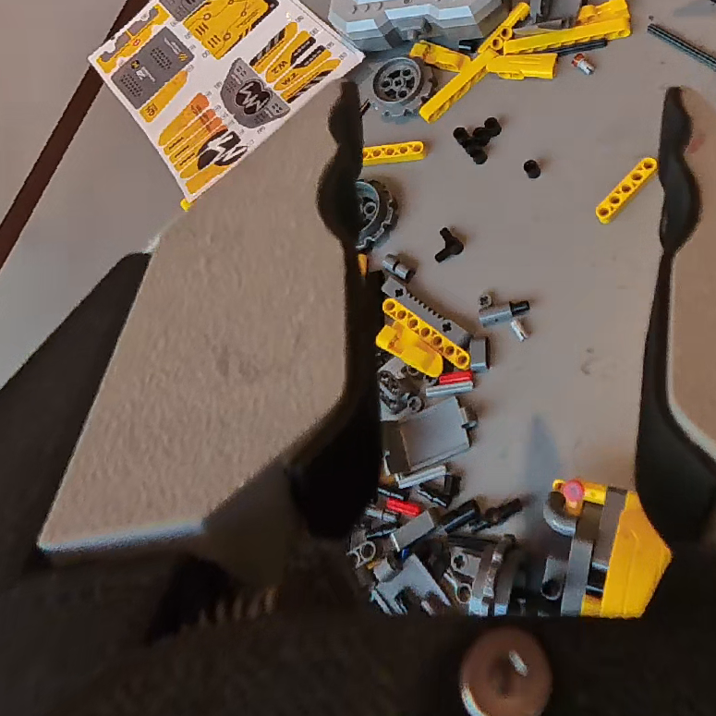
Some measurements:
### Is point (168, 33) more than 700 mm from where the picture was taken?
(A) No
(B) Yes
A

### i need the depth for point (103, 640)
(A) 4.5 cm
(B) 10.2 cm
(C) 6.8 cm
C

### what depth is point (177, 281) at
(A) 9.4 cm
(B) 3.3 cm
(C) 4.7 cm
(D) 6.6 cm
A

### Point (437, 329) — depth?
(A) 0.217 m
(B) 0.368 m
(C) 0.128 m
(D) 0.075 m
B

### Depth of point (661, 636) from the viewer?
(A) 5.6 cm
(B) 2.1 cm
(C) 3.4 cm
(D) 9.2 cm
A

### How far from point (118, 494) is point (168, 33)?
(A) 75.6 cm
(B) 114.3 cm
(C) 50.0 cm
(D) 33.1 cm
C

